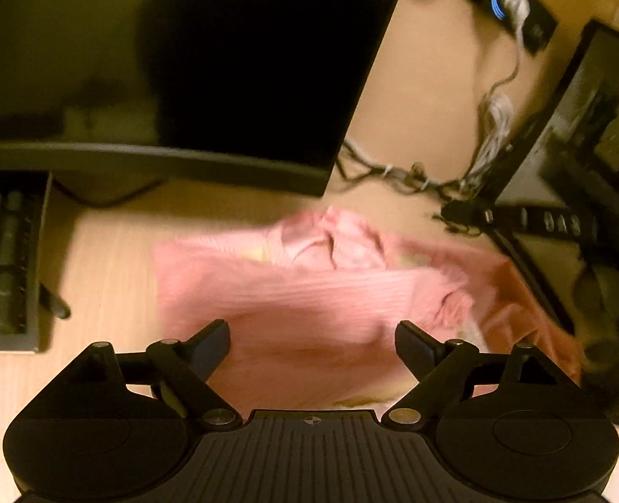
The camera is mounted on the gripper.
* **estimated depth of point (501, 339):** 28.6 cm.
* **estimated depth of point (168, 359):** 8.4 cm.
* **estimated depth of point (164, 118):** 14.0 cm.
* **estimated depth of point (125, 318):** 19.0 cm.
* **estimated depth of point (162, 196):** 28.0 cm.
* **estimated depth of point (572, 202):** 33.8 cm.
